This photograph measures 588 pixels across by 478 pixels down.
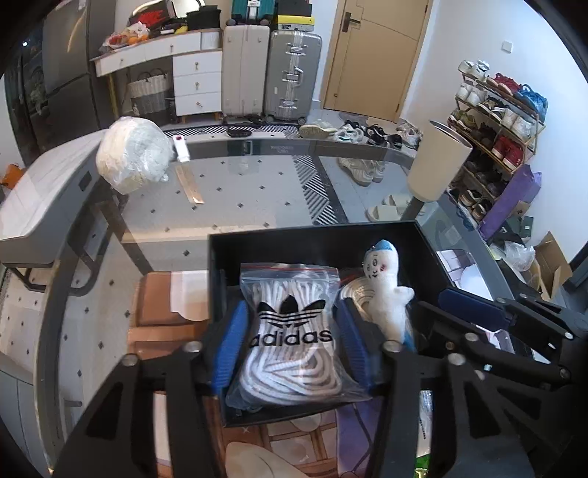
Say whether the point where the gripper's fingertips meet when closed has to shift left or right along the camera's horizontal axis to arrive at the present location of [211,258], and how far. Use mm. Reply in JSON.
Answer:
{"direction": "left", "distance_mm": 50}

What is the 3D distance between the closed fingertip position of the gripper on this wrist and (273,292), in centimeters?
1.4

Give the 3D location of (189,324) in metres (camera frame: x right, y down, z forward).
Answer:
(-0.088, 0.068, 0.171)

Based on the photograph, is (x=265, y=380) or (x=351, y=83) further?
(x=351, y=83)

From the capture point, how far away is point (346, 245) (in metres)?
0.178

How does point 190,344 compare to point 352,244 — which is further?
point 352,244

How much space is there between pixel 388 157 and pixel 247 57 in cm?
128.5

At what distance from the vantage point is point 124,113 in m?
1.271

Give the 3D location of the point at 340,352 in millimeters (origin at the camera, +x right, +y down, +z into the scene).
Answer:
(24, 55, 104)

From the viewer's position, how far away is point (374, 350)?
0.073 m

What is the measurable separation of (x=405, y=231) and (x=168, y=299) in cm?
22.4

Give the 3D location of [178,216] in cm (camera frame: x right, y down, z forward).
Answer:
(-14.1, -3.5, 25.1)

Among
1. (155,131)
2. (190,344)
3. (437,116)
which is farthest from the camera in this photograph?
(437,116)

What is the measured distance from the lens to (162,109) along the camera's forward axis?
124.9 cm

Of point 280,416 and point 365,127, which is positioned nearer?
point 280,416

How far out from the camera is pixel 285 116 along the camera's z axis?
56.74 inches

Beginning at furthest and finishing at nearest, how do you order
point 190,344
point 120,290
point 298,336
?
1. point 120,290
2. point 298,336
3. point 190,344

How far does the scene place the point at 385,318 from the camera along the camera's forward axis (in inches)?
5.56

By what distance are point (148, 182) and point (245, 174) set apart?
0.147m

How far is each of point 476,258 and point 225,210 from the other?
38.1cm

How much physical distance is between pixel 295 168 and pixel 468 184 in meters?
1.560

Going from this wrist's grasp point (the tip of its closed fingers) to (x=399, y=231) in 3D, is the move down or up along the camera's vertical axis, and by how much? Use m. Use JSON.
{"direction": "up", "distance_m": 0.046}

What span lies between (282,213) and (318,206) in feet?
0.170

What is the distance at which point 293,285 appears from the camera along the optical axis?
14.3cm

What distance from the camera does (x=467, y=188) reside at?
123.2 centimetres

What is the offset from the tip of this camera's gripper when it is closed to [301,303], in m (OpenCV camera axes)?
(0.006, 0.000, 0.001)

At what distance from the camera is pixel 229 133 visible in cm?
129.1
